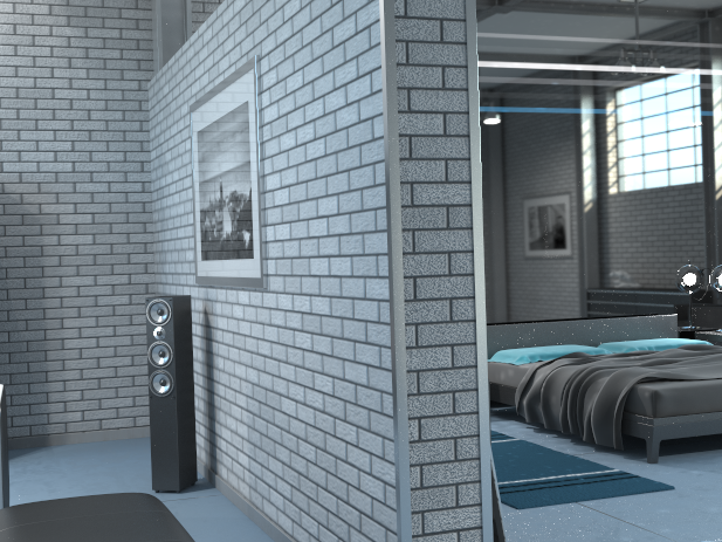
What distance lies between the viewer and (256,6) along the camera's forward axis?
451 centimetres

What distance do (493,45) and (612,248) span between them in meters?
1.93

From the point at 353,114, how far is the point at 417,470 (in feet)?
3.83

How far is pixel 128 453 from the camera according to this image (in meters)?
6.73

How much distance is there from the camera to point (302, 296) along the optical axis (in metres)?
4.03

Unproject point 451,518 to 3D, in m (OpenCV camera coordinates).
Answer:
(0.28, 0.76, 3.21)

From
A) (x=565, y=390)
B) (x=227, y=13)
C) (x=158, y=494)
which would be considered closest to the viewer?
(x=227, y=13)

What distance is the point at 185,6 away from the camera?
23.6 feet

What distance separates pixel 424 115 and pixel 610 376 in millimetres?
3552

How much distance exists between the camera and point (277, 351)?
14.4ft

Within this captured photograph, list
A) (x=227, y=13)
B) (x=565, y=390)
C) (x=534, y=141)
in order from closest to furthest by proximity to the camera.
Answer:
(x=227, y=13)
(x=565, y=390)
(x=534, y=141)

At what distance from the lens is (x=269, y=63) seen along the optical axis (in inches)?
171

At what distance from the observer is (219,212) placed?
208 inches

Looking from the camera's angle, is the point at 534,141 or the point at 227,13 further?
the point at 534,141

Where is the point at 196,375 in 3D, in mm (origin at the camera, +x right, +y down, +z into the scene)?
(-967, 610, 6077)

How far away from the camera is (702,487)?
5.26m

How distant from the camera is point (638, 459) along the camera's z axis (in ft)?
19.7

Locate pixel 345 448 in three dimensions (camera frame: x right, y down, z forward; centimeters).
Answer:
(-5, 62, 362)

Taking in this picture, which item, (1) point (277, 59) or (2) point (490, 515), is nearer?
(2) point (490, 515)

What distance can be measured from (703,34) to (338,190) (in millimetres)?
6273

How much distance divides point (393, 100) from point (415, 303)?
0.62 metres

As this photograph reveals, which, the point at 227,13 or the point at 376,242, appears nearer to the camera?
the point at 376,242

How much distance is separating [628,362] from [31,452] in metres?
3.99
